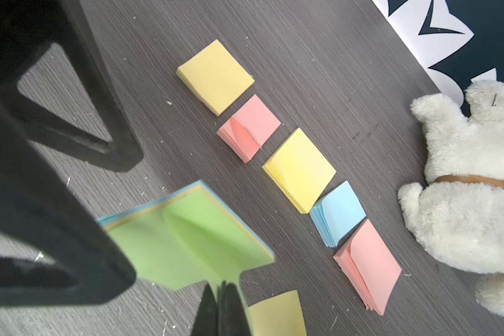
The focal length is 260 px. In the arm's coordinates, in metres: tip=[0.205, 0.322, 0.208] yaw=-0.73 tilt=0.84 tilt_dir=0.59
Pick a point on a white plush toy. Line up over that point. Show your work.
White plush toy: at (494, 153)
Spot straight below the gripper: (174, 264)
Error right in the picture ≈ 0.379 m
Error up in the picture ≈ 0.124 m
Picture right, in the arm's axes = (cos(yaw), sin(yaw)) = (cos(-0.73), sin(-0.73)) = (0.745, -0.667)
Picture up, in the arm's axes = (-sin(yaw), cos(yaw)) = (0.667, 0.745)
Move = error right × picture right + error up × picture up = 0.379 × (0.745, -0.667) + 0.124 × (0.667, 0.745) = (0.365, -0.160) m
Target = tip + move = (0.205, 0.322) + (0.365, -0.160) = (0.570, 0.162) m
Length of the move = √(0.365² + (-0.160)²) = 0.399 m
Lined up to begin with (within 0.02 m)? 0.399 ≥ 0.02, so no
